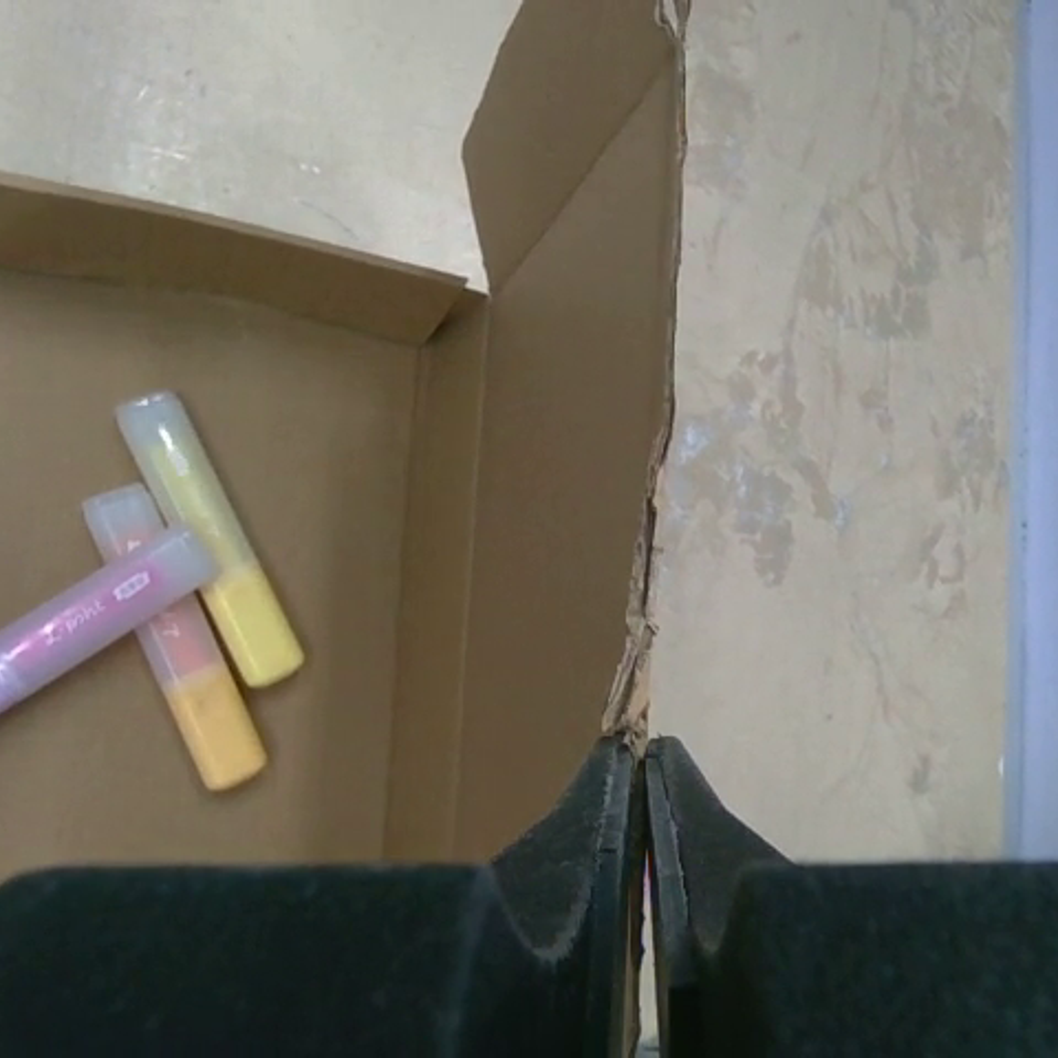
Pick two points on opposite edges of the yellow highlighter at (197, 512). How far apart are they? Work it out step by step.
Real size ≈ 11.8 cm
Edge pixels: (142, 397), (279, 679)
Apparent size = √((279 - 142)² + (679 - 397)²) = 314 px
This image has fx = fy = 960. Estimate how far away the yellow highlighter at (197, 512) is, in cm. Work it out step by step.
Depth = focal length × real size / apparent size = 960 × 11.8 / 314 = 36.1 cm
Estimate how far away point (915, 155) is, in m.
0.593
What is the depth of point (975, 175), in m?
0.621
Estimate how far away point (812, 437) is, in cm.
53.4
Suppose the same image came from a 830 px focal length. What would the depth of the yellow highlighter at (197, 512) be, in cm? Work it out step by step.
Depth = focal length × real size / apparent size = 830 × 11.8 / 314 = 31.2 cm
